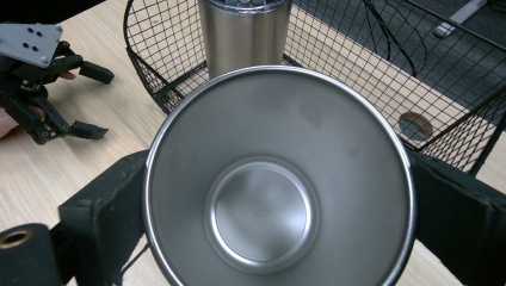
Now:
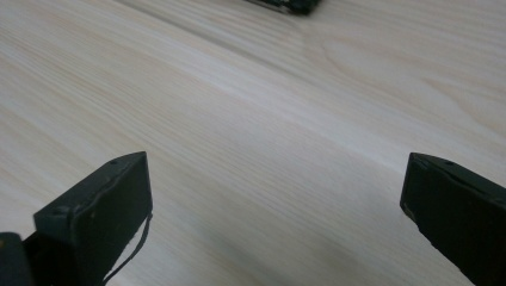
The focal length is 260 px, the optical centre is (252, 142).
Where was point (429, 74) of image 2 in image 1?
out of view
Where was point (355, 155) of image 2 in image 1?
out of view
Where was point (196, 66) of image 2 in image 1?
out of view
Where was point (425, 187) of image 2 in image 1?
on the gripper
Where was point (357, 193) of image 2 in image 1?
out of view
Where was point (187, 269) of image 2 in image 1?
out of view
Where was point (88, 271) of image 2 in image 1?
on the gripper
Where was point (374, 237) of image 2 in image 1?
out of view
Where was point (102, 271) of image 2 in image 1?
on the gripper
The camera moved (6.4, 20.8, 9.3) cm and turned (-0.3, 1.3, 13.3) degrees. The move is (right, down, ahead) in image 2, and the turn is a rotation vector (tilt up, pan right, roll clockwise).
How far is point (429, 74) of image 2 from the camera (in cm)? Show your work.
Same point in image 1: out of view, so can't triangulate
Depth ≈ 16.3 cm
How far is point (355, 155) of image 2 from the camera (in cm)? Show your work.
Same point in image 1: out of view, so can't triangulate
Depth ≈ 14.2 cm
